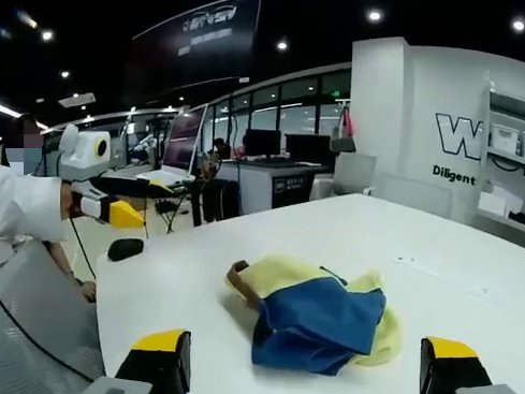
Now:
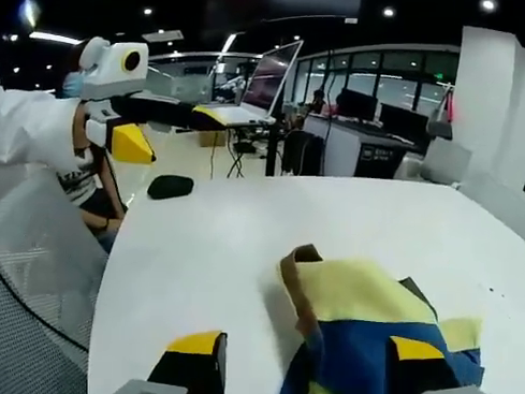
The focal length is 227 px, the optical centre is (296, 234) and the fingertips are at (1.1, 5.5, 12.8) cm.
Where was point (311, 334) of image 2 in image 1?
[259, 306]
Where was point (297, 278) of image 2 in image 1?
[241, 278]
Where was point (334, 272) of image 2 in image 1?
[261, 269]
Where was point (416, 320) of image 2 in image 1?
[315, 277]
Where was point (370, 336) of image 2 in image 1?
[292, 293]
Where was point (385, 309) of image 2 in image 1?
[298, 278]
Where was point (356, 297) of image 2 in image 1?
[279, 277]
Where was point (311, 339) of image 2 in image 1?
[259, 308]
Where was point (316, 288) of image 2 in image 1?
[255, 282]
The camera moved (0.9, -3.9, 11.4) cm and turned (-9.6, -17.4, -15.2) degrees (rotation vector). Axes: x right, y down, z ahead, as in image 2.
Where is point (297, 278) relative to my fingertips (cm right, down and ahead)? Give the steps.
Same point in image 1: (241, 278)
Lens distortion: small
Corrected for the turn = (241, 278) rotated by (9.6, 17.4, 15.2) degrees = (306, 233)
Disparity in y = 233 - 278 = -45 px
Pixels from centre = 233 - 234 = -1 px
Depth = (focal length * move down - pixels from centre * move ahead) / disparity = (227 * (-3.9) - (-1) * 11.4) / (-45) = (-885.3 - (-11.4)) / (-45) = -873.9 / (-45) = 19.4 cm
Right of the camera = (x - centre x) * depth / focal length = (297 - 296) * 19.4 / 227 = 0.1 cm
Down from the camera = (y - centre y) * depth / focal length = (278 - 234) * 19.4 / 227 = 3.8 cm
From the fingertips = (right, down, depth) - fingertips = (0.1, 3.8, 19.4) - (1.1, 5.5, 12.8) = (-1.0, -1.7, 6.6) cm
Would the fingertips close on that exact spot? no
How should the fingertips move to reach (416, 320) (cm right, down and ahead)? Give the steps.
Same point in image 1: (315, 277)
Lens distortion: too large to triangulate
Depth by eye: about 14.1 cm
Right of the camera: about 8.7 cm
Down from the camera: about 6.3 cm
From the fingertips = (right, down, depth) - fingertips = (8.7, 6.3, 14.1) - (1.1, 5.5, 12.8) = (7.6, 0.8, 1.3) cm
Would the fingertips close on that exact spot? no
